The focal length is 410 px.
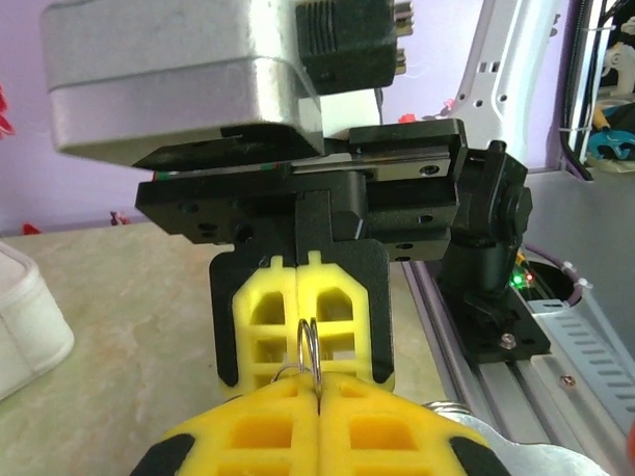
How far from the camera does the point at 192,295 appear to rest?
47.6 centimetres

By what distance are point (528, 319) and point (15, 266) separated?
48.2 cm

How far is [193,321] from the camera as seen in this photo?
430mm

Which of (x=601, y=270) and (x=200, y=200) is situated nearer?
(x=200, y=200)

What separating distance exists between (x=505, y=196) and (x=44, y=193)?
75.3 cm

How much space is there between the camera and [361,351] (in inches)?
4.39

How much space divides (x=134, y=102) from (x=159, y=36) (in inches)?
0.47

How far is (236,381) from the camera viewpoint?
11.6cm

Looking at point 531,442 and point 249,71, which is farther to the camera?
point 531,442

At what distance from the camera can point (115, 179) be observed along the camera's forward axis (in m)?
0.71

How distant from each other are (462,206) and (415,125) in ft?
0.77

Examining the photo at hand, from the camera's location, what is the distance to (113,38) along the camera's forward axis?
6.5 centimetres

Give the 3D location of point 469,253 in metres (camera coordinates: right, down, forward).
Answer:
(0.135, 0.013, 0.362)

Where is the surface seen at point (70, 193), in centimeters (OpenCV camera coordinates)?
(-44.2, -7.9, 72.1)

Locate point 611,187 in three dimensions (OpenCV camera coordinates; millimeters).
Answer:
(427, -73, 590)

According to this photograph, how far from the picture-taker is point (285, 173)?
12.4 centimetres

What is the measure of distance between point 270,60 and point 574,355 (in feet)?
1.20

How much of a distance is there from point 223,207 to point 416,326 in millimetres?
300

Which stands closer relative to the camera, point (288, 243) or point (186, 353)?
point (288, 243)

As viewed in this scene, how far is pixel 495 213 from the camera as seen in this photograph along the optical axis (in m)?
0.33

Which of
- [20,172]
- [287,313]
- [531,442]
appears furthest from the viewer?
[20,172]

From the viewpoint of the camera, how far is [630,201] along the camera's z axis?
21.64 inches

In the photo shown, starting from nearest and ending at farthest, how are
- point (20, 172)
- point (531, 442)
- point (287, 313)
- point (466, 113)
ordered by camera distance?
point (287, 313) < point (531, 442) < point (466, 113) < point (20, 172)
